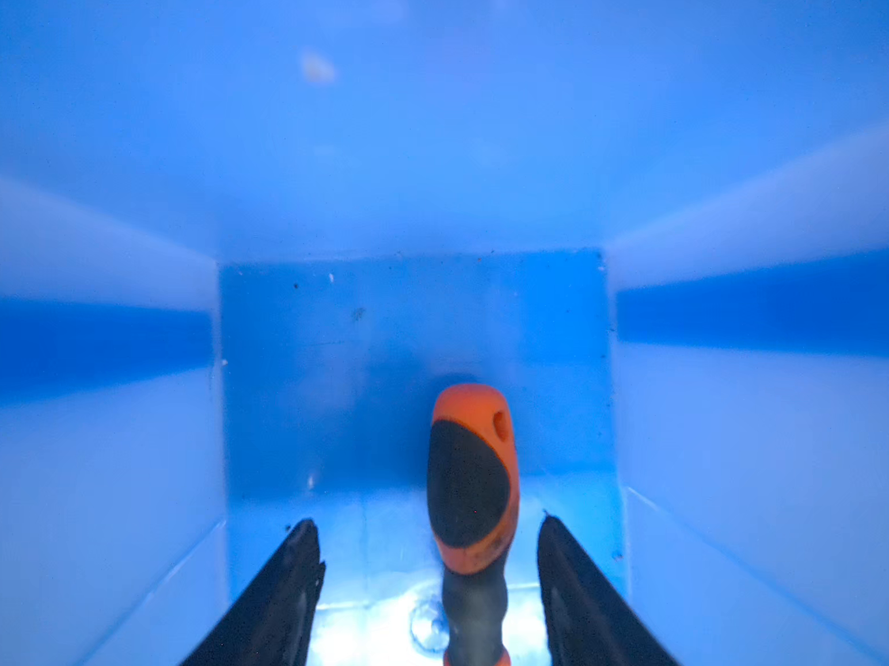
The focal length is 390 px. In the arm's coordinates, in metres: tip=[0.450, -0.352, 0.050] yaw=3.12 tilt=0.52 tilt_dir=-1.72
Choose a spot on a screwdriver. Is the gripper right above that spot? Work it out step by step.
Screwdriver: pixel (468, 480)
Going straight down, the gripper lands at: (426, 528)
Offset right in the image ≈ 0.011 m
Offset up in the image ≈ 0.013 m
Image right, in the arm's axes = (cos(yaw), sin(yaw)) = (cos(3.12), sin(3.12)) = (-1.000, 0.022)
Image up, in the arm's axes = (-sin(yaw), cos(yaw)) = (-0.022, -1.000)
Move = offset right * image right + offset up * image up = 0.011 * (-1.000, 0.022) + 0.013 * (-0.022, -1.000) = (-0.011, -0.013) m
Target = tip + move = (0.450, -0.352) + (-0.011, -0.013) = (0.439, -0.365) m
Distance to move = sqrt((-0.011)^2 + (-0.013)^2) = 0.017 m
Lined up (within 0.02 m)? 0.017 < 0.02, so yes
